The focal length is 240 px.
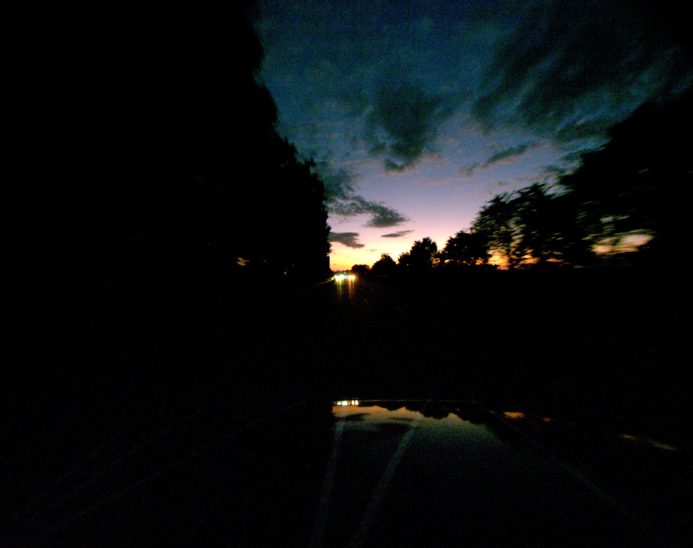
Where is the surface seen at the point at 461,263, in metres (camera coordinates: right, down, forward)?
(22.54, -2.55, 48.43)

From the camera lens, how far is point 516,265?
31.1 meters

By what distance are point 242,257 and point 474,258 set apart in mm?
36458

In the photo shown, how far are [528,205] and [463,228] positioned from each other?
8.82 m

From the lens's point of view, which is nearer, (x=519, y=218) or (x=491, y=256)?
(x=519, y=218)

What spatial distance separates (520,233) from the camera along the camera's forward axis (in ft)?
90.2

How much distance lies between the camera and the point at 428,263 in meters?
62.0

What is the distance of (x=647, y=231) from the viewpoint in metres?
18.9

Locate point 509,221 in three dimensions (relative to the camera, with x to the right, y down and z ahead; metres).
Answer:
(20.53, -7.00, 30.93)

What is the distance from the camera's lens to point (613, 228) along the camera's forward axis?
19.9 m

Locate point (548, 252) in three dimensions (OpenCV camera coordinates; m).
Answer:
(24.00, -2.84, 29.10)

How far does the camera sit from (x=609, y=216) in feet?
57.6

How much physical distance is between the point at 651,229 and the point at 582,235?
13.4 feet

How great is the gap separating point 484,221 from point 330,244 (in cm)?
1964

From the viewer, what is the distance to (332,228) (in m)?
38.7

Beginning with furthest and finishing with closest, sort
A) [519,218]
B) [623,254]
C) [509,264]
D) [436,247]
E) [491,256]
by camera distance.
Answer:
[436,247] > [491,256] > [509,264] > [519,218] > [623,254]

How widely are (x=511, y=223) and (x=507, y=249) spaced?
605 cm

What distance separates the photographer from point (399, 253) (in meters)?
77.3

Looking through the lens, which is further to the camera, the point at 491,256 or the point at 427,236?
the point at 427,236

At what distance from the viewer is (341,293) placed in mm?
21594

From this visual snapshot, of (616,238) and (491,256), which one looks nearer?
(616,238)

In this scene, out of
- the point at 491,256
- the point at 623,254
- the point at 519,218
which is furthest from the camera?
the point at 491,256

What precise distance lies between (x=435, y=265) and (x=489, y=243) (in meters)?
34.2
